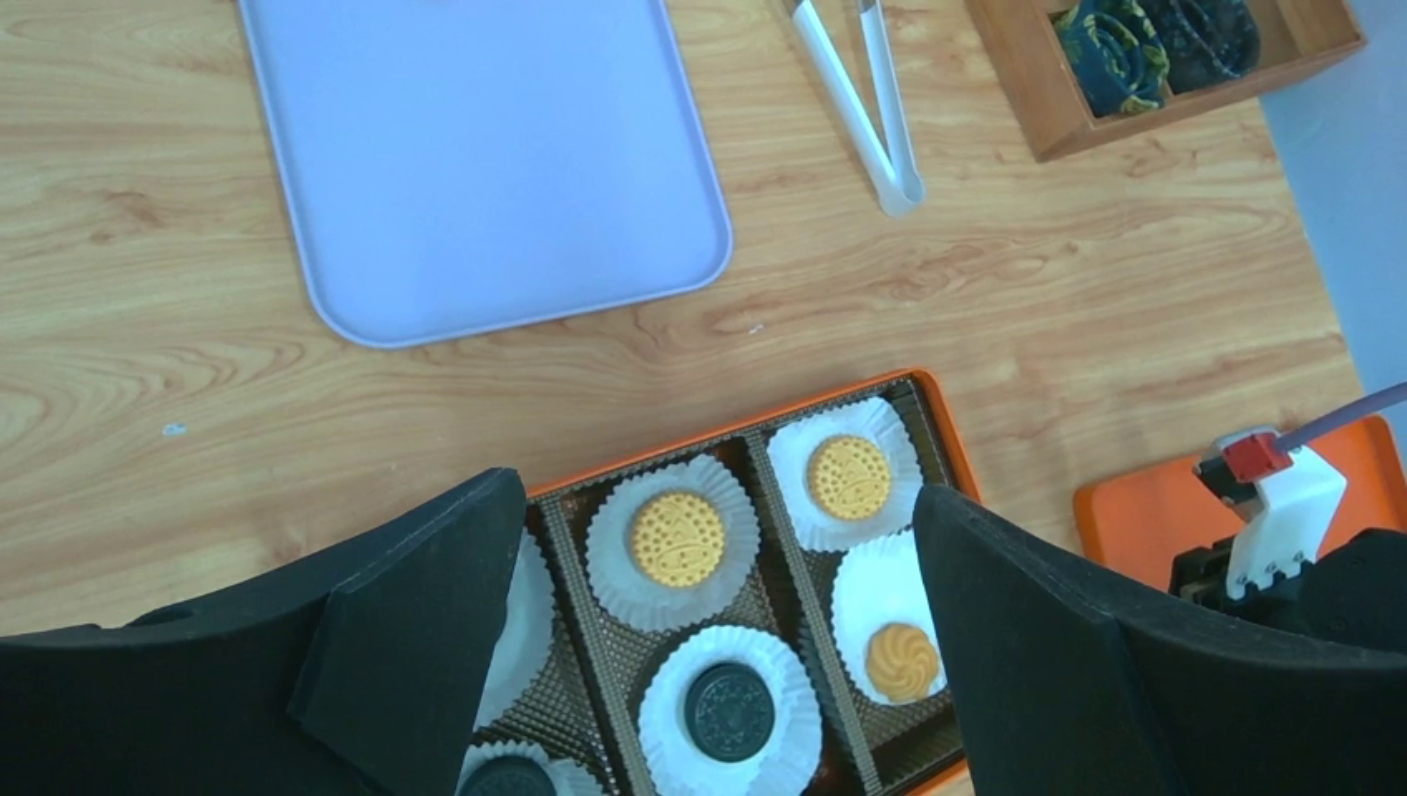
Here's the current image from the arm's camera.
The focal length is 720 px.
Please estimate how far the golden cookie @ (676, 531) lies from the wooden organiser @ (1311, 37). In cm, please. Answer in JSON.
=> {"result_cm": 66.4}
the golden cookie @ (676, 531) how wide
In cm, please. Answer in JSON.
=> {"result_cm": 4.8}
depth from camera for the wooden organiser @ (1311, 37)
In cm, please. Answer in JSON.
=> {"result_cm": 58.2}
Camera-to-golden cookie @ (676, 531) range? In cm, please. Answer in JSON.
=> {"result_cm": 36.6}
